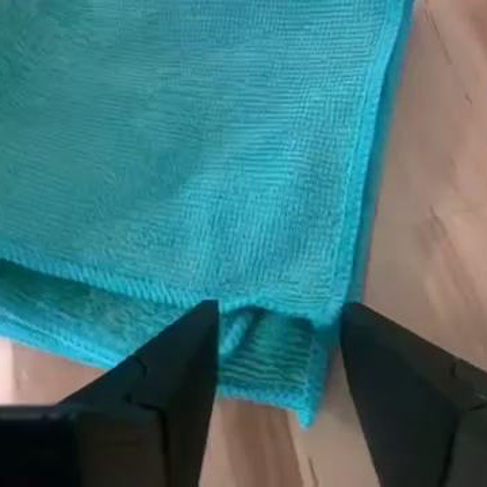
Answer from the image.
**Question:** Could you tell me how far to the left or right the teal cloth near (126, 180) is from the fingers, in centimetres? No need to be exact.
**Answer:** Left: 5 cm.

**Question:** By how much should the gripper move forward to bring its tips level with the teal cloth near (126, 180), in centimetres? No need to be exact.
**Answer:** 3 cm.

**Question:** Camera frame question: should the TCP go up or down to point at the teal cloth near (126, 180)?
**Answer:** Up.

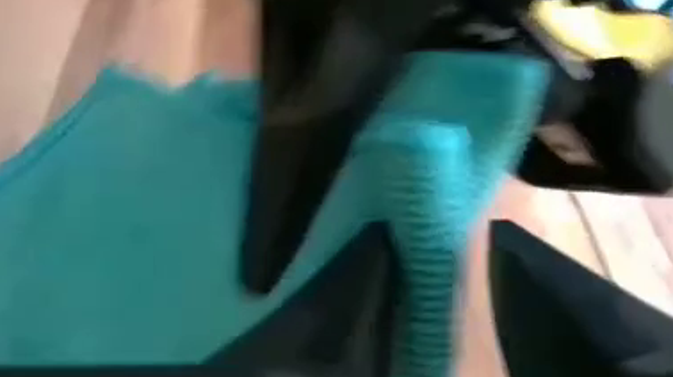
**Question:** Could you tell me how far to the left or right the teal towel near (66, 267) is from the fingers, in centimetres? No need to be exact.
**Answer:** Left: 10 cm.

**Question:** By how much should the gripper move forward to bring its tips level with the teal towel near (66, 267), in centimetres? No need to be exact.
**Answer:** 4 cm.

**Question:** Camera frame question: should the TCP go up or down to point at the teal towel near (66, 267)?
**Answer:** Down.

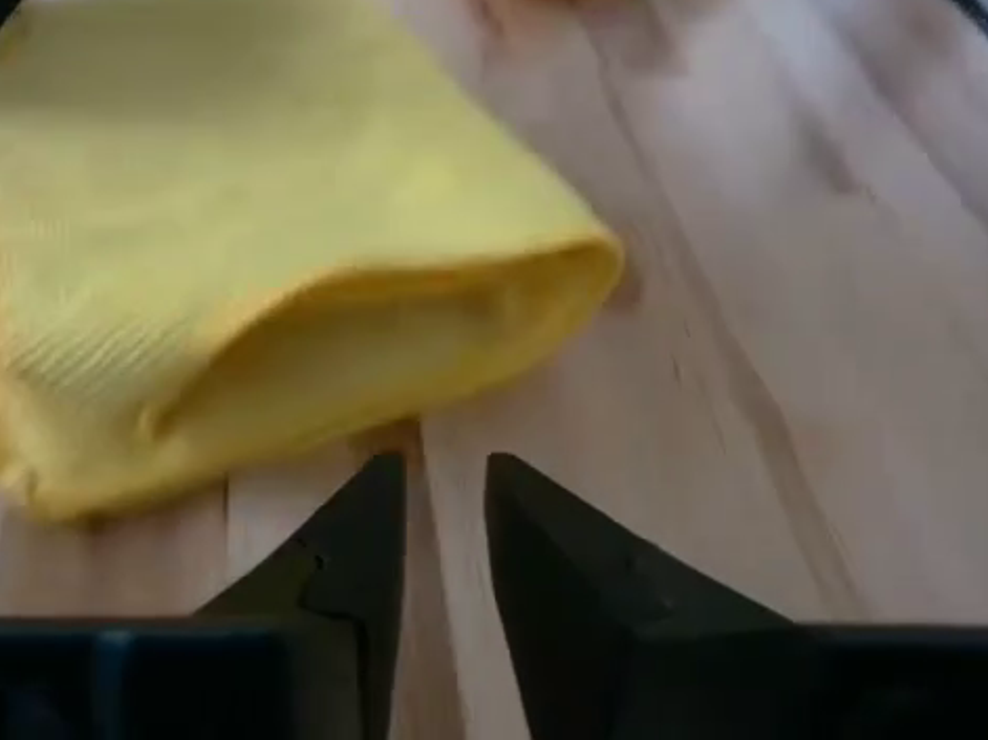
**Question:** Could you tell me how far to the left or right the yellow towel near (261, 250) is from the fingers, in centimetres? No need to be exact.
**Answer:** Left: 4 cm.

**Question:** By how much should the gripper move forward to bring its tips level with the yellow towel near (261, 250), in centimetres? No need to be exact.
**Answer:** 4 cm.

**Question:** Camera frame question: should the TCP go up or down to point at the yellow towel near (261, 250)?
**Answer:** Up.

